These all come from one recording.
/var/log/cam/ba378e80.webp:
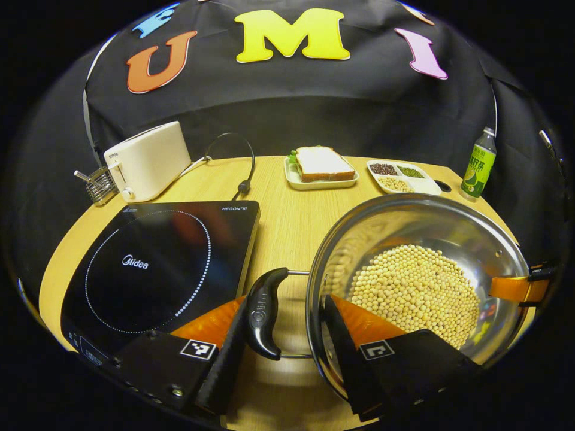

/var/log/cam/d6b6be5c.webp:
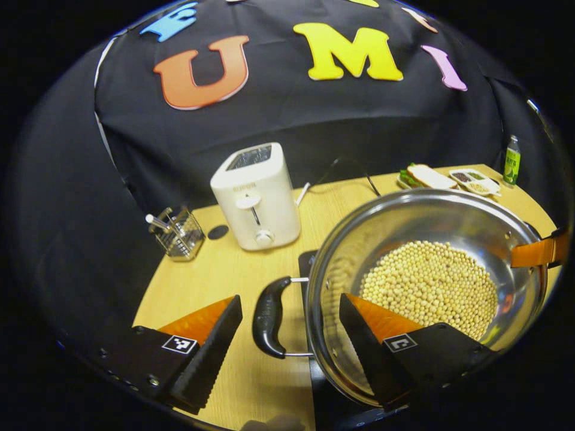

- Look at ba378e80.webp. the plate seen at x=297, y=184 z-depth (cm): 32.3
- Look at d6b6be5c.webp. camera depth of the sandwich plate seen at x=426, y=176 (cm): 36.2
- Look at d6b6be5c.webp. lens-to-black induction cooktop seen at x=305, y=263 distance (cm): 24.4
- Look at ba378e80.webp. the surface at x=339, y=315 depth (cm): 10.0
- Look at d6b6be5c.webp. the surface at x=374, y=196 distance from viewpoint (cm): 40.3
